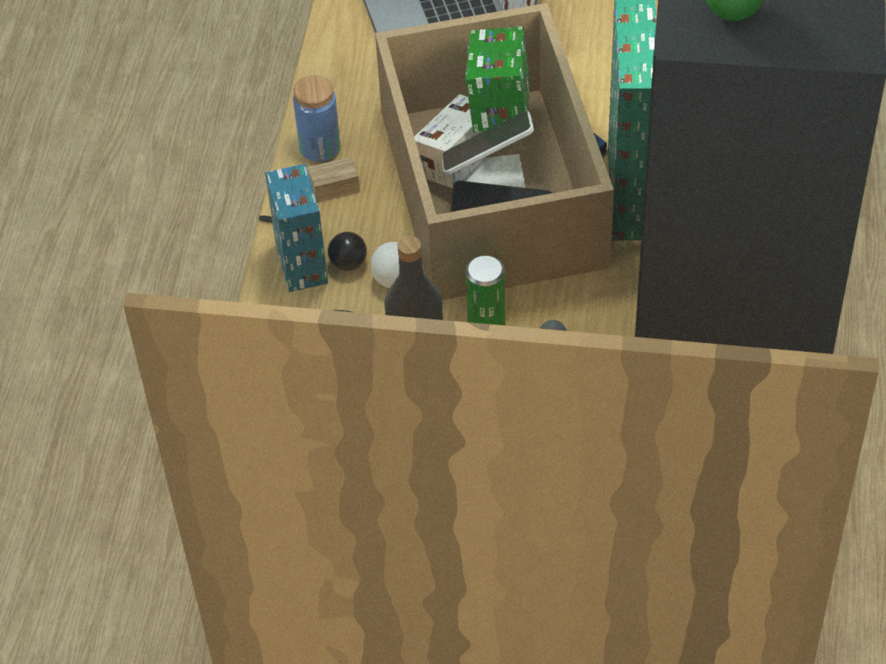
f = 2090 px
Does the gap between the lens and the box at <496, 76> exceed 400 cm? (Y/N)
N.
Determine whether the surface at <763, 35> or the ball at <347, 251> is closer to the camera.
That's the surface at <763, 35>.
I want to know how far the block at <334, 179> is from the camera.
Around 308 cm.
Checking: how far is the jar at <316, 118> from the box at <496, 76>?
About 29 cm, straight-line.
